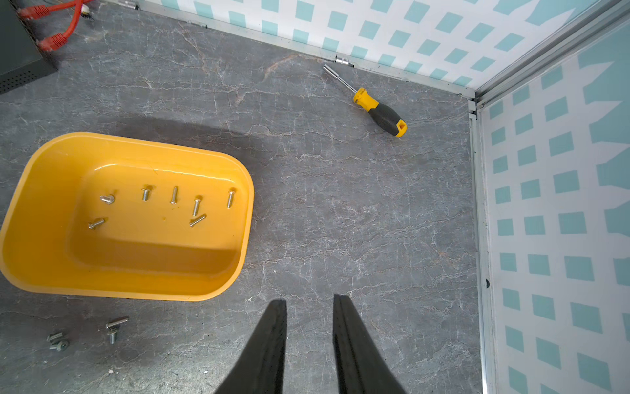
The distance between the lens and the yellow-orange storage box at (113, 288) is 9.5 inches.
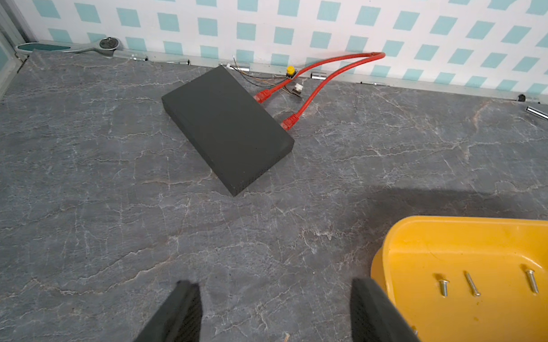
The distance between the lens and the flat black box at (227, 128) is 15.0 inches.
